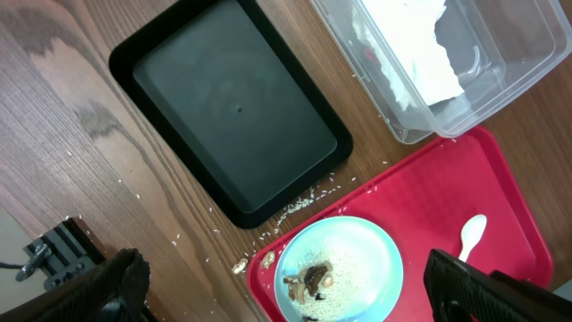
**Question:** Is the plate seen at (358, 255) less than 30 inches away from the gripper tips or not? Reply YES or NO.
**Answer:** YES

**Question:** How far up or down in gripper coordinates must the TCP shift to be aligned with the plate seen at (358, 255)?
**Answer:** down 9.4 inches

